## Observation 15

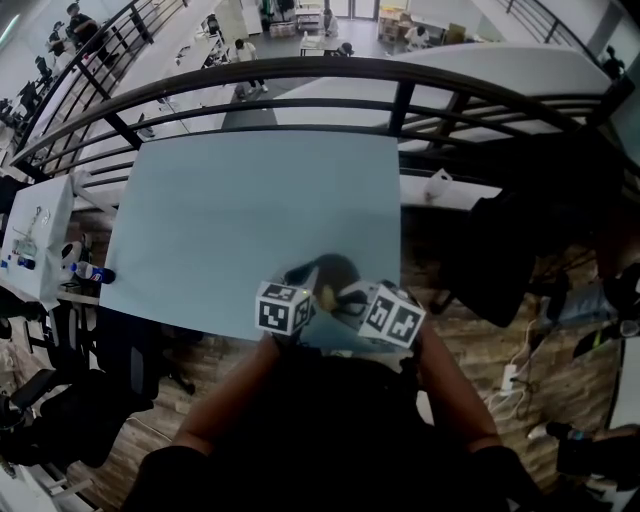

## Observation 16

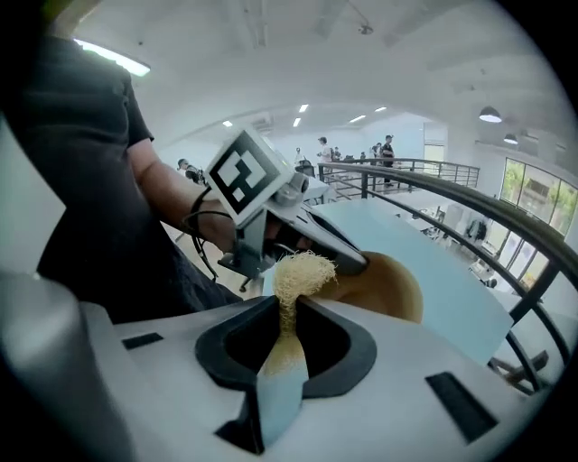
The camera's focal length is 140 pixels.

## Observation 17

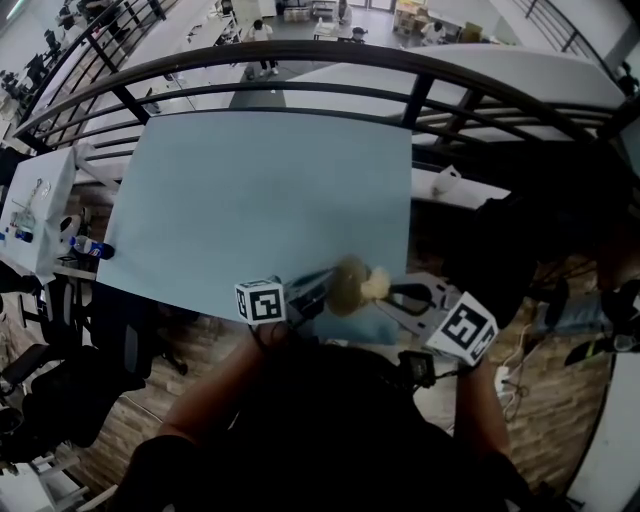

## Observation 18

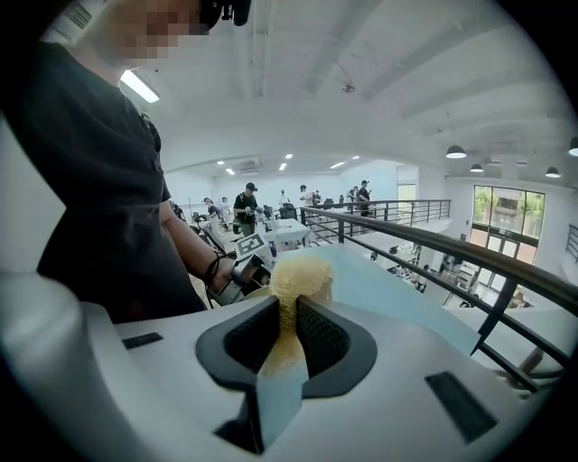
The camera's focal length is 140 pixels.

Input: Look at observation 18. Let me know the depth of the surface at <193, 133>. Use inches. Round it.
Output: 87 inches.
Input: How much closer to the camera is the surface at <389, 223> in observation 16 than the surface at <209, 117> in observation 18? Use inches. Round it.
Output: 57 inches.
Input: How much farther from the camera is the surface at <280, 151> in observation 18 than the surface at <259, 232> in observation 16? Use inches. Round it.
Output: 105 inches.
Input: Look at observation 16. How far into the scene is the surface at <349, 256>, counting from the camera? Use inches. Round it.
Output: 5 inches.
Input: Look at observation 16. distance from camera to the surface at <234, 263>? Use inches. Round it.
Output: 6 inches.
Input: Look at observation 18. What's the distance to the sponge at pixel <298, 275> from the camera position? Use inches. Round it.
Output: 4 inches.
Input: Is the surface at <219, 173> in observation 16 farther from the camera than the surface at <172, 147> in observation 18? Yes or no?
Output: No.
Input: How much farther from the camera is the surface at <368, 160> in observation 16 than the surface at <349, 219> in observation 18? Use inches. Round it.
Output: 55 inches.
